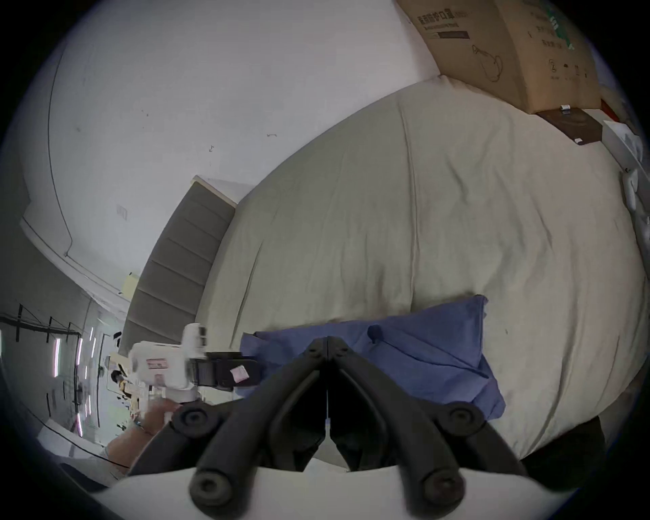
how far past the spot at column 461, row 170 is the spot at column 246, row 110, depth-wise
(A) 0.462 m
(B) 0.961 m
(A)

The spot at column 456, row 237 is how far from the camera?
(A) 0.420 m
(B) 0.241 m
(B)

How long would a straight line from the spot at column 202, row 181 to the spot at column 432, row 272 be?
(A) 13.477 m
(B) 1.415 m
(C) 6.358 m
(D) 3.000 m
(B)

